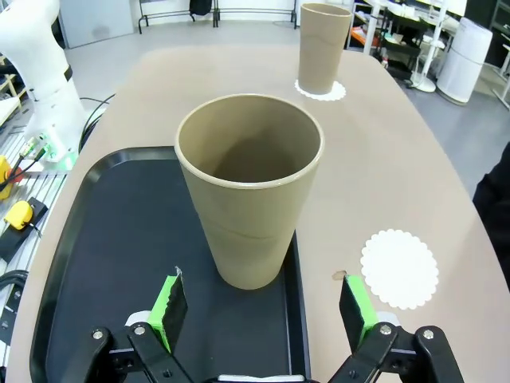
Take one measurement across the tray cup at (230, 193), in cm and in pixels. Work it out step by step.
Physical size ≈ 12.1 cm
Edge pixels: (210, 250), (267, 96)
Apparent size = sqrt((267 - 210)^2 + (250 - 96)^2) = 164 px
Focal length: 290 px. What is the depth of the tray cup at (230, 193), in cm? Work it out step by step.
Depth = focal length * physical size / apparent size = 290 * 12.1 / 164 = 21.4 cm
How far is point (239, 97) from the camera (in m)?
0.19
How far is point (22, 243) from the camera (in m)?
0.43
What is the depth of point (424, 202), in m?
0.34
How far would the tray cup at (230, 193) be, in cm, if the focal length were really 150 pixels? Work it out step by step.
Depth = focal length * physical size / apparent size = 150 * 12.1 / 164 = 11.1 cm
